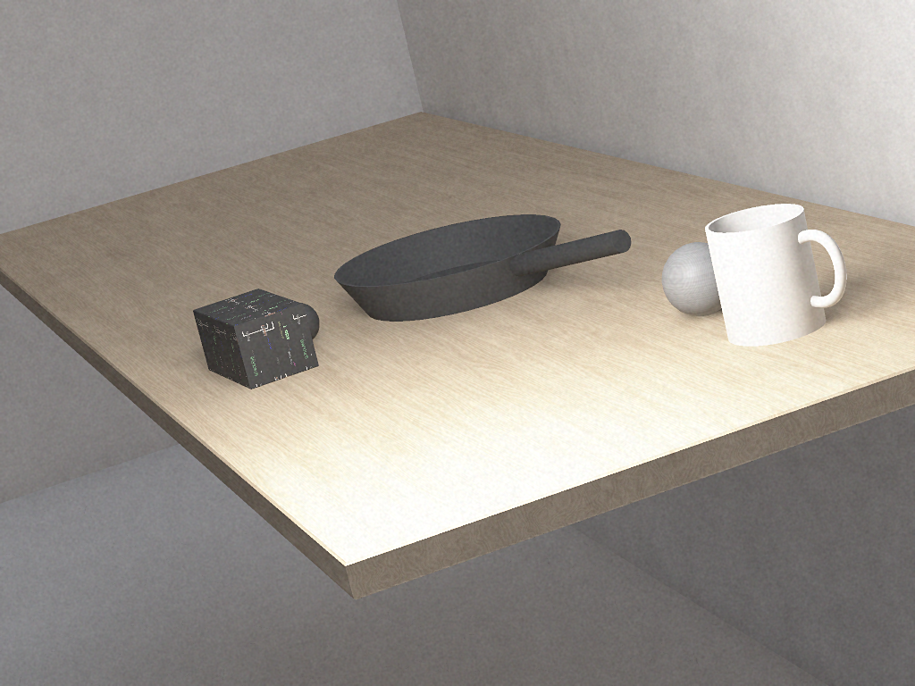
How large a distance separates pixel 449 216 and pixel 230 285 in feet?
0.919

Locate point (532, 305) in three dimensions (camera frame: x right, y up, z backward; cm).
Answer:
(7.3, 3.7, -234.4)

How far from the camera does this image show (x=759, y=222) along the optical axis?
6.821ft

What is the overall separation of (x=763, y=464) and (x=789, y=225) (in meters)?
0.871

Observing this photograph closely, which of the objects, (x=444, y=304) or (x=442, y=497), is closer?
(x=442, y=497)

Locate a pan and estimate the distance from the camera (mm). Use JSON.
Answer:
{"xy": [463, 255], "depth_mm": 2565}

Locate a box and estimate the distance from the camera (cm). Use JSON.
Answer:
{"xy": [256, 338], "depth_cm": 227.6}

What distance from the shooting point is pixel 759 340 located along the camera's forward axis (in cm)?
202.7

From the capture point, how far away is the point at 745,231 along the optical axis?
6.563ft

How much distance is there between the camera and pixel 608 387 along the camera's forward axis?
6.610ft

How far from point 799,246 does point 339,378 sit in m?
0.475

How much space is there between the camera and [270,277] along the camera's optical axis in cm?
275.2

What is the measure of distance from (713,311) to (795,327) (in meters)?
0.137

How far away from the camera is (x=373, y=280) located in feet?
8.287

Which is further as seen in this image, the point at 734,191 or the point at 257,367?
the point at 734,191

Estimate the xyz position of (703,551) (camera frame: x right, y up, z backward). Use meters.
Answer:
(0.320, -0.271, -3.111)

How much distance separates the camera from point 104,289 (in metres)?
2.903

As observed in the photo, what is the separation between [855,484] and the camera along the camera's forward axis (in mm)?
2613

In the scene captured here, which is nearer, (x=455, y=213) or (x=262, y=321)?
(x=262, y=321)
